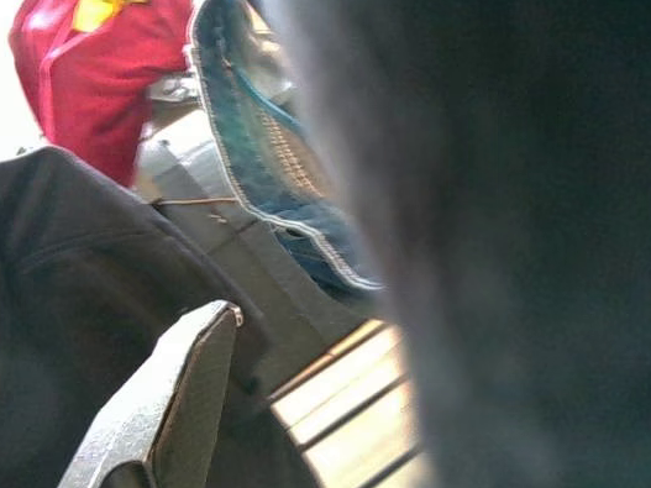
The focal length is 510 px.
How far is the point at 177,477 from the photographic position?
0.075 meters

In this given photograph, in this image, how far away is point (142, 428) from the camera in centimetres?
7.3

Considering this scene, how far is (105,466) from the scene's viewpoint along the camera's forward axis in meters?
0.068

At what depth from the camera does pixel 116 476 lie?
0.221ft

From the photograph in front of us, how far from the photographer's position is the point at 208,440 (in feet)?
0.284

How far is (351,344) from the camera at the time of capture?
97.2cm

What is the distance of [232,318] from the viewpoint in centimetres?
10.3

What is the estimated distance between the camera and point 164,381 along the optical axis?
8.2 cm

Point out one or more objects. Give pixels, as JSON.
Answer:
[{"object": "red cloth", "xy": [77, 57]}]
